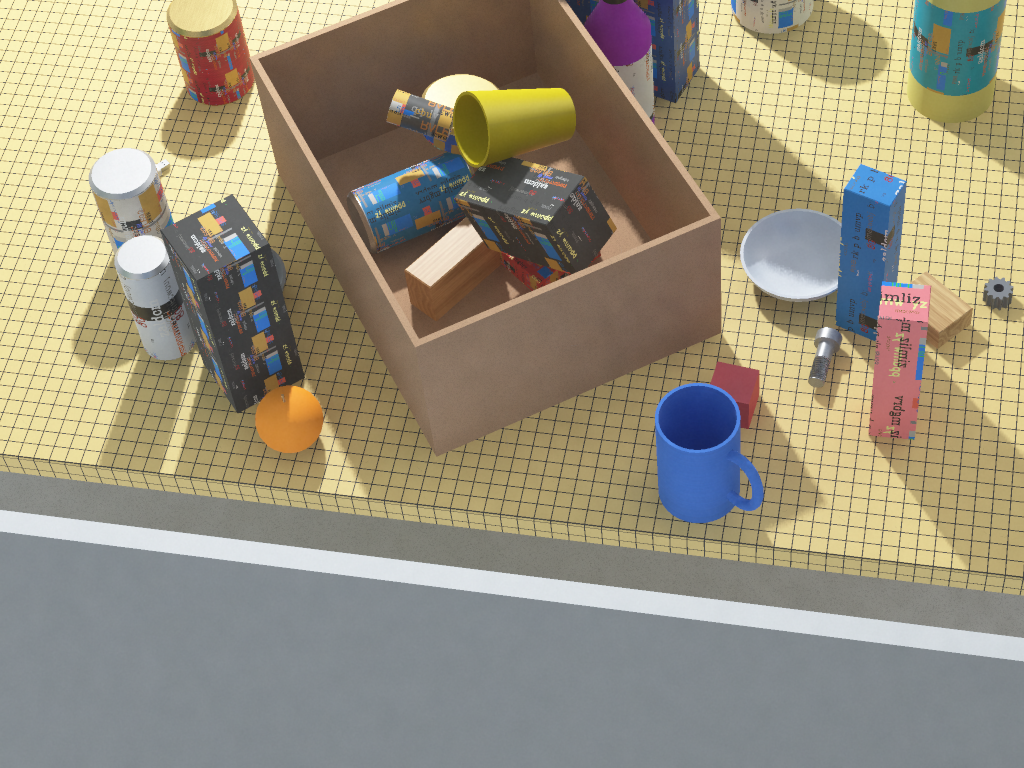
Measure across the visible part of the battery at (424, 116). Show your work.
Physical size ~ 6.2 cm
Edge pixels: (390, 105), (452, 126)
Size in the image = sqrt((452 - 390)**2 + (126 - 105)**2) = 65 px
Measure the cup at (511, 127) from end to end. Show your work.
Physical size ~ 11.5 cm
Edge pixels: (454, 130), (575, 124)
Size in the image = sqrt((575 - 454)**2 + (130 - 124)**2) = 121 px
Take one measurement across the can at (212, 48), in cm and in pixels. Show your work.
Physical size ~ 7.1 cm
Edge pixels: (178, 57), (245, 41)
Size in the image = sqrt((245 - 178)**2 + (57 - 41)**2) = 69 px
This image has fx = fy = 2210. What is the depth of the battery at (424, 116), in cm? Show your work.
Depth = focal length * physical size / size in the image = 2210 * 6.2 / 65 = 210.8 cm
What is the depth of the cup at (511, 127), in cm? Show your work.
Depth = focal length * physical size / size in the image = 2210 * 11.5 / 121 = 210.0 cm
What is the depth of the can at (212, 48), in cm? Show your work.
Depth = focal length * physical size / size in the image = 2210 * 7.1 / 69 = 227.4 cm
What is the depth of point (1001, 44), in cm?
230.4
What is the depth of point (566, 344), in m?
2.016
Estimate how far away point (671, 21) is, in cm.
219.7
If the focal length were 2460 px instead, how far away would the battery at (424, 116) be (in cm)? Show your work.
Depth = focal length * physical size / size in the image = 2460 * 6.2 / 65 = 234.6 cm
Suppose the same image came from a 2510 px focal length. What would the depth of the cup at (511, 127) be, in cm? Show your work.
Depth = focal length * physical size / size in the image = 2510 * 11.5 / 121 = 238.6 cm
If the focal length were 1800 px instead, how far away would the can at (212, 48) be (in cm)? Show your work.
Depth = focal length * physical size / size in the image = 1800 * 7.1 / 69 = 185.2 cm
